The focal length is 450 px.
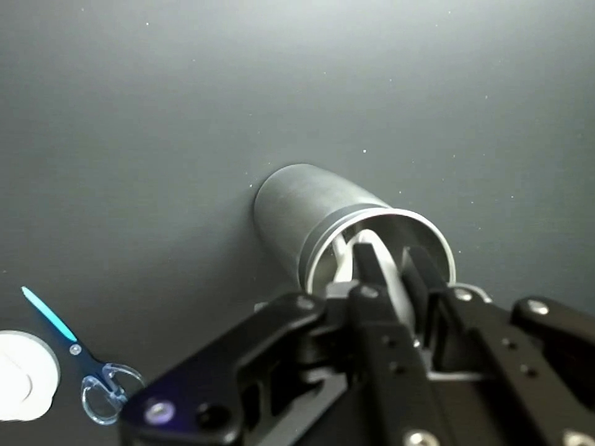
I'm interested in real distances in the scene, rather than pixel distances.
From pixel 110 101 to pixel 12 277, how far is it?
187mm

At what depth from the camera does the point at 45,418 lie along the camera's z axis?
0.46 meters

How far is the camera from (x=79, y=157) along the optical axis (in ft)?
1.37

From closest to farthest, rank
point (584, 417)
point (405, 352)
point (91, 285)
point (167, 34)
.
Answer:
1. point (584, 417)
2. point (405, 352)
3. point (167, 34)
4. point (91, 285)

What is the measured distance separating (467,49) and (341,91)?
0.14 metres

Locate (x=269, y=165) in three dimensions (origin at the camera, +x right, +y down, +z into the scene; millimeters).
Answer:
(-27, -58, 452)

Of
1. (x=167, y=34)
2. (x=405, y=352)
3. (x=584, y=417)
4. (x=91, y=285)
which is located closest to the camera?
(x=584, y=417)

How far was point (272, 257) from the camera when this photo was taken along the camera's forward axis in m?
0.47

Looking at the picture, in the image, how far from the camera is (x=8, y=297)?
0.43 metres

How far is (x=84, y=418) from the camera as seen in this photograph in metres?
0.47

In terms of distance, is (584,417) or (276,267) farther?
(276,267)

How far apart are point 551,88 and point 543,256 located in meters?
0.19

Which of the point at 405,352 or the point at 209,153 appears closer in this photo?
the point at 405,352

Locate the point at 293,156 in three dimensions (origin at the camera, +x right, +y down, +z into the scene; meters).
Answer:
(-0.004, -0.067, 0.455)

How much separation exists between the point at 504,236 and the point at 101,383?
0.46 metres

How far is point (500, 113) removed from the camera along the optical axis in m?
0.49

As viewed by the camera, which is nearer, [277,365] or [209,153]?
[277,365]

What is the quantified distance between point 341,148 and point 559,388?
39.4cm

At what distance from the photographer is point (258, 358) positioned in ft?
0.33

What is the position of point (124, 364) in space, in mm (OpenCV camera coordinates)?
(-176, 144, 466)

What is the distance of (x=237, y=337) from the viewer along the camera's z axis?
106 millimetres

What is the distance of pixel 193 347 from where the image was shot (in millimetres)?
476

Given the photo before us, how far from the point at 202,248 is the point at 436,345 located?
35.2 centimetres
